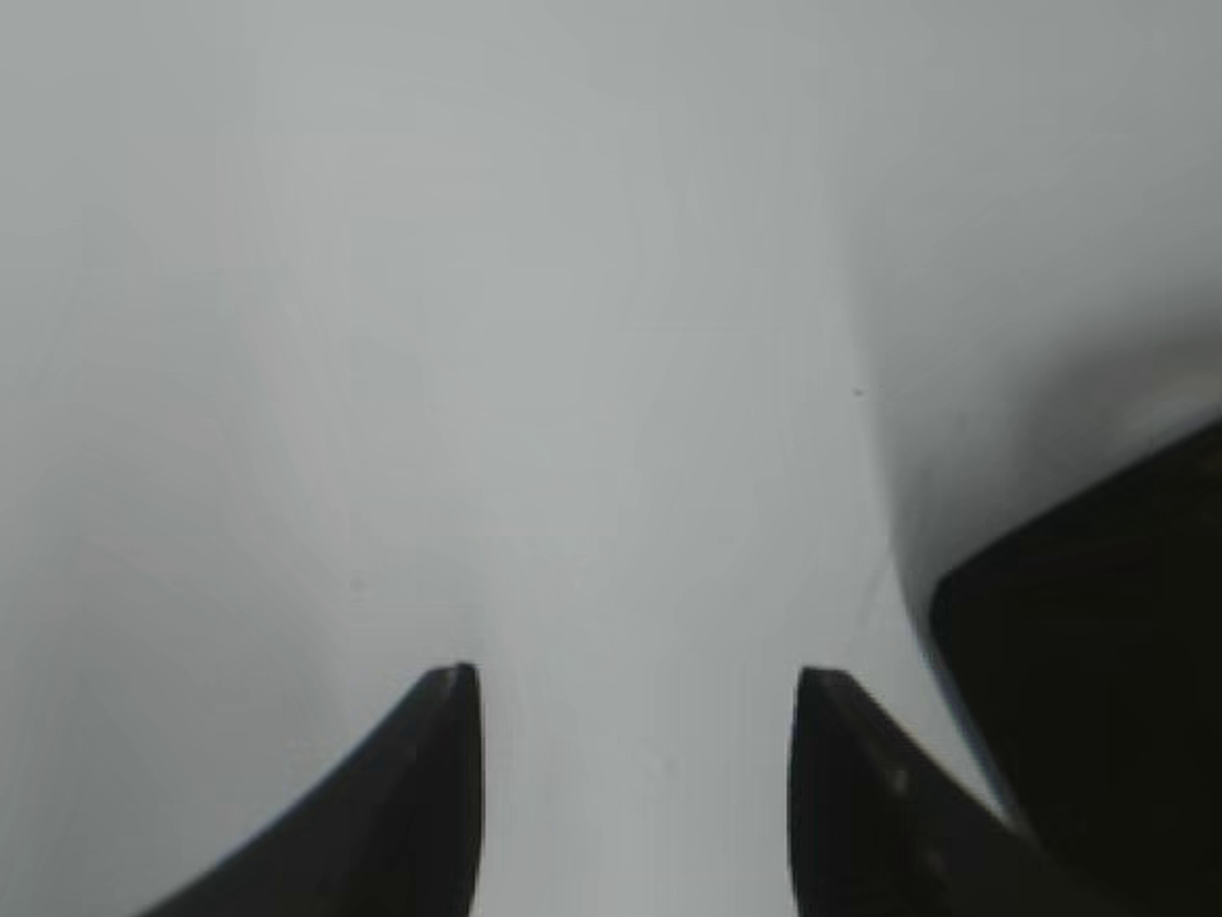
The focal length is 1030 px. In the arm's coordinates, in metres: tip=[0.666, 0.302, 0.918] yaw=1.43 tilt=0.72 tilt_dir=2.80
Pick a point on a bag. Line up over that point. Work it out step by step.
Bag: pixel (1133, 673)
Going straight down, the gripper lands at: (528, 784)
Error right in the image ≈ 0.138 m
Error up in the image ≈ 0.027 m
Image right, in the arm's axes = (cos(yaw), sin(yaw)) = (cos(1.43), sin(1.43)) = (0.140, 0.990)
Image up, in the arm's axes = (-sin(yaw), cos(yaw)) = (-0.990, 0.140)
Move = error right × image right + error up × image up = 0.138 × (0.140, 0.990) + 0.027 × (-0.990, 0.140) = (-0.007, 0.140) m
Target = tip + move = (0.666, 0.302) + (-0.007, 0.140) = (0.659, 0.442) m
Length of the move = √((-0.007)² + 0.140²) = 0.140 m
Lined up to begin with (within 0.02 m)? 0.140 ≥ 0.02, so no
